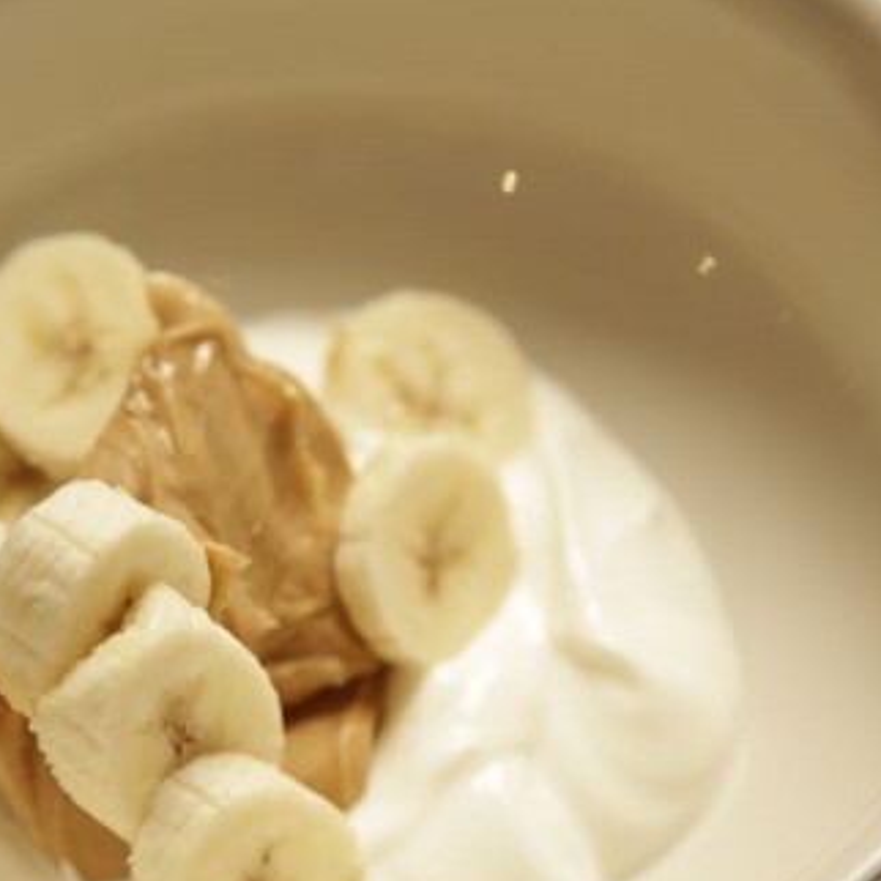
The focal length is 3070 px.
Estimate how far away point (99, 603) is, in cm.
33.6
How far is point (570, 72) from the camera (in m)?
0.402
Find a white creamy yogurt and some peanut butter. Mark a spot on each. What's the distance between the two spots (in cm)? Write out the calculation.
White creamy yogurt: pixel (439, 800), depth ≈ 37.4 cm
Peanut butter: pixel (253, 548), depth ≈ 37.9 cm
Gap in the image plane ≈ 3.8 cm
Depth gap = 37.9 − 37.4 = 0.5 cm
Straight-line distance = √(gap in the image plane² + depth gap²) = √(3.8² + 0.5²) = 3.8 cm
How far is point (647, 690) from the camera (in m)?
0.381
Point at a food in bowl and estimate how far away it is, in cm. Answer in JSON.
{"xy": [258, 636], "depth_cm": 37.4}
